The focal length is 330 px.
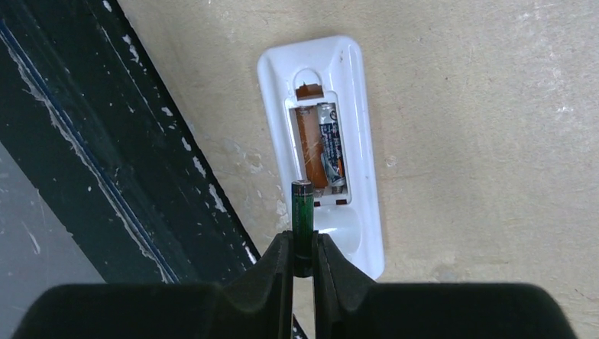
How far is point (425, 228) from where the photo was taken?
0.608 feet

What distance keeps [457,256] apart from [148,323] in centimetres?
19.2

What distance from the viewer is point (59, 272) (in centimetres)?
23.9

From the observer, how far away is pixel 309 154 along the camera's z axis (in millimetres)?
162

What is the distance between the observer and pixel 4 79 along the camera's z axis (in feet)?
0.618

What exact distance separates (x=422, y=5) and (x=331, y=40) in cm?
4.5

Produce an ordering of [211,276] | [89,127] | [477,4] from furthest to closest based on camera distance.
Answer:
[211,276]
[89,127]
[477,4]

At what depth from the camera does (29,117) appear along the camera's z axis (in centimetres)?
19.5

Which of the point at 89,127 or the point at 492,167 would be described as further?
the point at 89,127

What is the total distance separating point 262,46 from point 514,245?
173 mm

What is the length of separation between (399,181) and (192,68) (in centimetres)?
12.5

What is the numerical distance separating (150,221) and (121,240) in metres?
0.026

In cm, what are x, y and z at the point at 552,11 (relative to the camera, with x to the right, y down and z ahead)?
(10.8, -6.8, 13.8)

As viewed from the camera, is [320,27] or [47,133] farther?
[47,133]

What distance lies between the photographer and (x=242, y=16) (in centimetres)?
16.1

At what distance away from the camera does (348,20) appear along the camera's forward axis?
15.4 centimetres

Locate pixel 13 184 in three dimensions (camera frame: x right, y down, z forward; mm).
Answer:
(-184, 10, 216)

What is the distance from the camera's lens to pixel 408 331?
0.030 metres

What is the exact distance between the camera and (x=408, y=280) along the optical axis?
20.0 centimetres

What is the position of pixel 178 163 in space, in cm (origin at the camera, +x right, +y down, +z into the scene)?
(-7.0, -0.4, 19.5)

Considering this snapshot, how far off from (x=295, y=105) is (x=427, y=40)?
6.8 centimetres

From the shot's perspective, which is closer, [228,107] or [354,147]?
[354,147]

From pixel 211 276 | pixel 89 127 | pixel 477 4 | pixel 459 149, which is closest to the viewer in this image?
pixel 477 4
